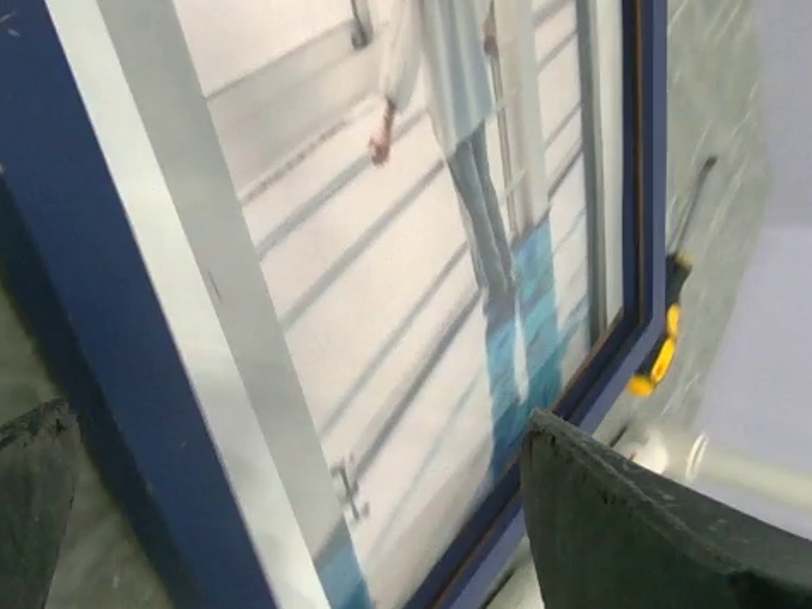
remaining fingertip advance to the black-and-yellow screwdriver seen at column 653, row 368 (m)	0.19
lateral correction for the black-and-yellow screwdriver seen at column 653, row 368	right
